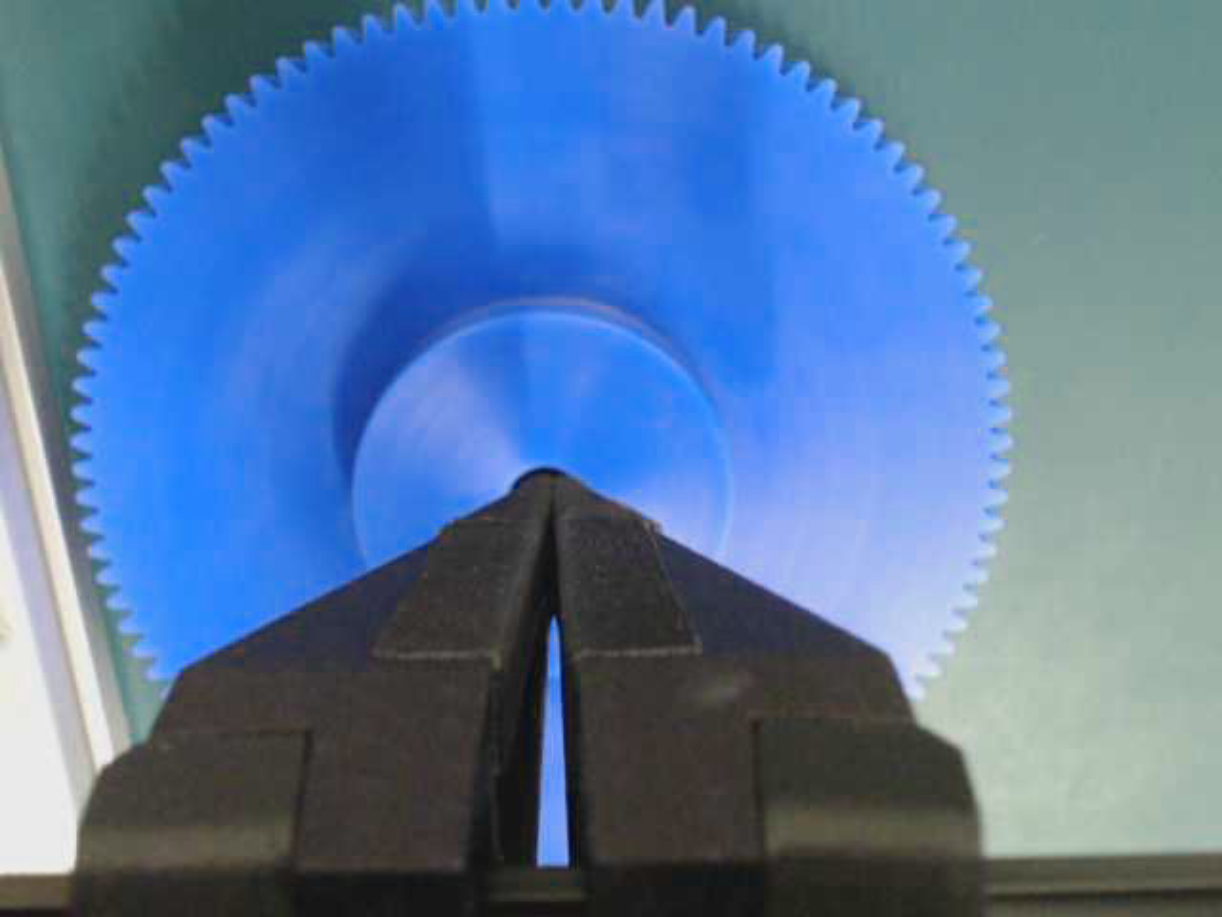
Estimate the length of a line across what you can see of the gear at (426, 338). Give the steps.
True size ≈ 15.4 cm
Endpoints: (88, 331), (997, 350)
Apparent size = √((997 − 88)² + (350 − 331)²) = 909 px
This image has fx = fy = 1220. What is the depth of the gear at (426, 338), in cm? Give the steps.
Distance = focal length × true size / apparent size = 1220 × 15.4 / 909 = 20.7 cm
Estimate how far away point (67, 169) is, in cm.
20.6
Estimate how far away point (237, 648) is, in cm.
10.1
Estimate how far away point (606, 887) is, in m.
0.08
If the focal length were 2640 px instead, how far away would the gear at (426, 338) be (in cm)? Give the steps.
Distance = focal length × true size / apparent size = 2640 × 15.4 / 909 = 44.7 cm
